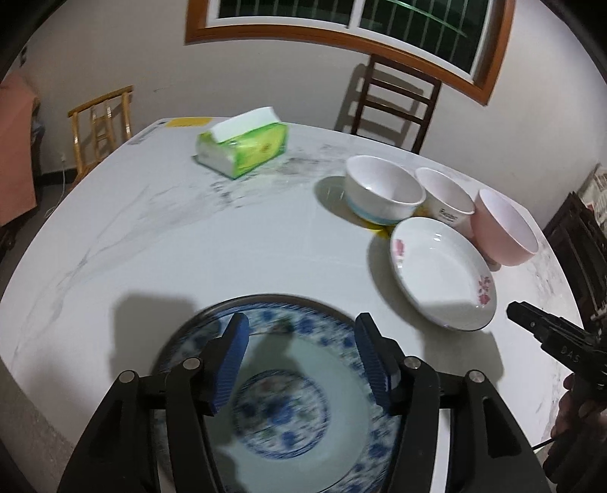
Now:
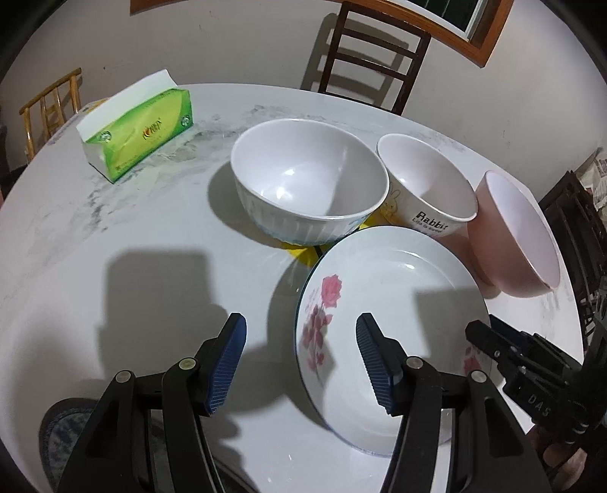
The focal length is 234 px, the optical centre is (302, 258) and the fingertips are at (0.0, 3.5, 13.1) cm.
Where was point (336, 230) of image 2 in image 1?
[400, 211]
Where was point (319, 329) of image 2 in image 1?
[397, 265]
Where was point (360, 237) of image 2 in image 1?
[410, 221]
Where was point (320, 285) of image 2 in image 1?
[394, 242]
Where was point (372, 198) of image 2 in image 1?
[416, 200]
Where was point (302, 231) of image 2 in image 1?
[386, 211]
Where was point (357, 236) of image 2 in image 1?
[409, 220]
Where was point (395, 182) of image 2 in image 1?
[427, 192]
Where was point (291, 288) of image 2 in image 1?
[378, 248]
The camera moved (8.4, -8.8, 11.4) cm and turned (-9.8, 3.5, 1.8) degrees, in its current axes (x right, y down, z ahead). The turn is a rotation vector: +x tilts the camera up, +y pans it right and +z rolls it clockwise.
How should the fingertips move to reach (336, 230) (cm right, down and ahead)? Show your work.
Match in image 1: (400, 211)
Lens distortion: too large to triangulate
Depth ~ 14.2 cm
Right of the camera = (x - centre x) * depth / focal length = (336 - 302) * 14.2 / 234 = 2.1 cm
Down from the camera = (y - centre y) * depth / focal length = (230 - 258) * 14.2 / 234 = -1.7 cm
From the fingertips = (right, down, depth) - fingertips = (2.1, -1.7, 14.2) - (0.0, 3.5, 13.1) = (2.1, -5.2, 1.1) cm
Between the fingers? no
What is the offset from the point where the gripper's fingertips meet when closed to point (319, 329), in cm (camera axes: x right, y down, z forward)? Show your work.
Match in image 1: (397, 265)
Lens distortion: small
Corrected for the turn = (397, 265) rotated by (9.8, -3.5, -1.8) degrees = (381, 222)
Parallax in y = 222 - 329 = -107 px
Pixels from centre = 222 - 258 = -36 px
Depth = (focal length * move down - pixels from centre * move ahead) / parallax = (234 * (-8.8) - (-36) * 11.4) / (-107) = (-2059.2 - (-410.4)) / (-107) = -1648.8 / (-107) = 15.4 cm
Right of the camera ~ 1.2 cm
Down from the camera ~ 4.8 cm
From the fingertips = (right, down, depth) - fingertips = (1.2, 4.8, 15.4) - (0.0, 3.5, 13.1) = (1.2, 1.3, 2.3) cm
Between the fingers? no
